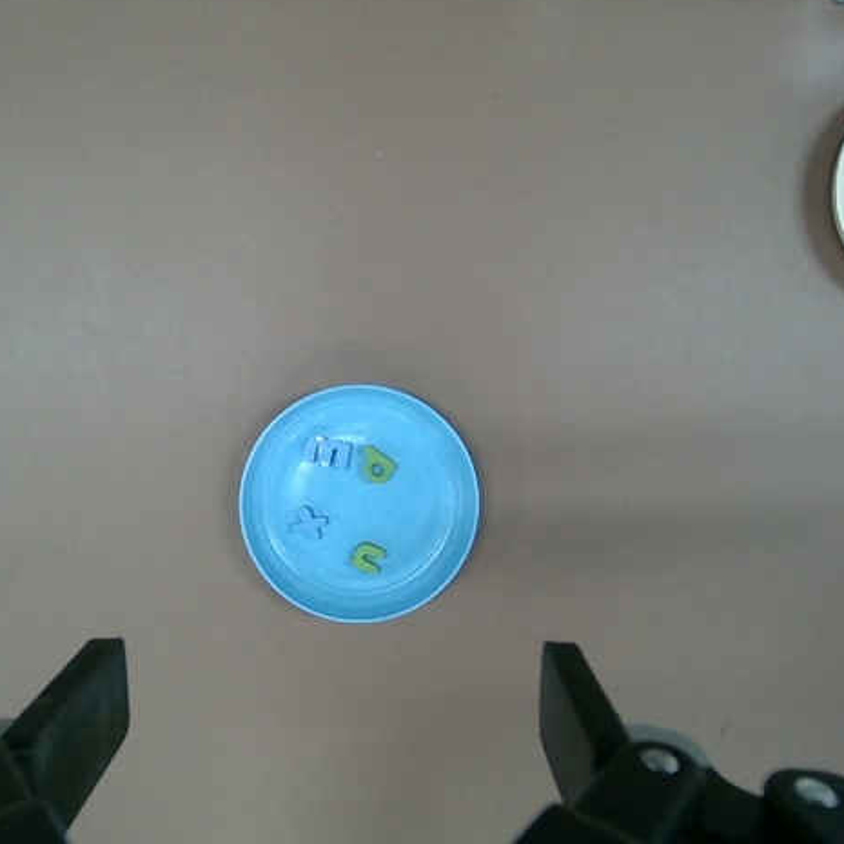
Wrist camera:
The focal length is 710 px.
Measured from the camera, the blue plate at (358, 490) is 604 millimetres away.
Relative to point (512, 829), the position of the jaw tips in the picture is higher.
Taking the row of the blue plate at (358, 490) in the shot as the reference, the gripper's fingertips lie below it.
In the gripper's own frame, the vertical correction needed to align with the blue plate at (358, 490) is 40 millimetres down.
